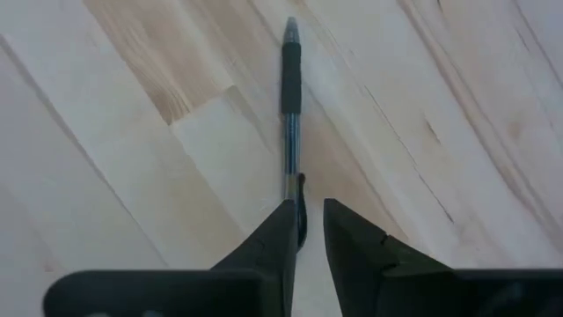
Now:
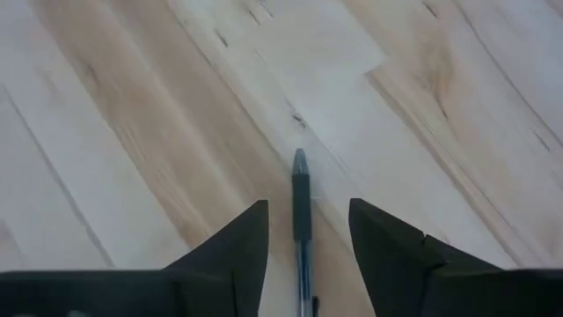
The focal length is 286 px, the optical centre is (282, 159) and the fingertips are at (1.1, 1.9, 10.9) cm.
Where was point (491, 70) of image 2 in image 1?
out of view
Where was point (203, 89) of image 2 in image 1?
out of view
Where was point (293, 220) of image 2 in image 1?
[280, 94]
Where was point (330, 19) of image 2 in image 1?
out of view
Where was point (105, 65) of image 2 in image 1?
out of view
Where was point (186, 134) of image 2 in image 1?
out of view
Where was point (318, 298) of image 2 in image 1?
[304, 175]
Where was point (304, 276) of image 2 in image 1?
[291, 151]
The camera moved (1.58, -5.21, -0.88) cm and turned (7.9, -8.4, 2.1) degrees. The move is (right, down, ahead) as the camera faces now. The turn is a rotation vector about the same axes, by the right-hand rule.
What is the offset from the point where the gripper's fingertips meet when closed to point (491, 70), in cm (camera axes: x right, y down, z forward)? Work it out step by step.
Same point in image 1: out of view, so can't triangulate
Depth ≈ 18.4 cm
Right of the camera ≈ 13.6 cm
Down from the camera ≈ -5.8 cm
From the fingertips = (right, down, depth) - fingertips = (13.6, -5.8, 18.4) - (1.1, 1.9, 10.9) = (12.5, -7.7, 7.5) cm
Is that point where the fingertips would close? no
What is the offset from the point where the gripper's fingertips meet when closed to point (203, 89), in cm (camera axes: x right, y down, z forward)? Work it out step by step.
Same point in image 1: out of view, so can't triangulate
Depth ≈ 18.6 cm
Right of the camera = (x - centre x) · depth / focal length = (203 - 282) · 18.6 / 286 = -5.1 cm
Down from the camera = (y - centre y) · depth / focal length = (89 - 159) · 18.6 / 286 = -4.6 cm
From the fingertips = (right, down, depth) - fingertips = (-5.1, -4.6, 18.6) - (1.1, 1.9, 10.9) = (-6.2, -6.5, 7.7) cm
Is that point where the fingertips would close? no
